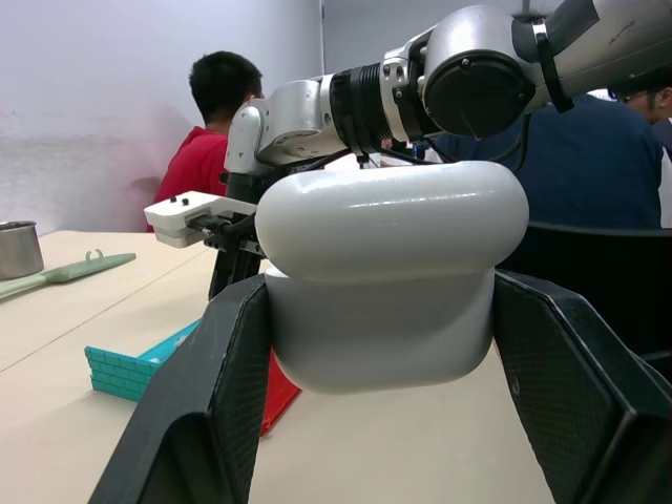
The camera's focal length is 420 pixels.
Prompt: Checking: how far is the white case at (387, 268) from my camera right now? Round it.
Response: 8 cm

Prompt: Give me the depth of the spot at (360, 332). Round it.
Response: 9 cm

Prompt: Is it the case that the spot at (252, 328) lies farther from the camera than the spot at (174, 218)? (yes/no)
Response: no

Prompt: how far away is the spot at (225, 475) from the camera in this shot
Round it.
Response: 6 cm

Prompt: Now determine: the spot at (604, 81) or the spot at (358, 332), which is farther from the camera?
Response: the spot at (604, 81)

Prompt: Let me know whether the spot at (222, 301) is farther from the camera than 20 cm. (yes/no)
Response: no

Prompt: What's the distance between the spot at (174, 218) and the white case at (387, 268)? Round it.
Response: 25 cm

Prompt: Give the 3D distance separating the spot at (252, 328) and the spot at (358, 332). Round it.
Response: 2 cm

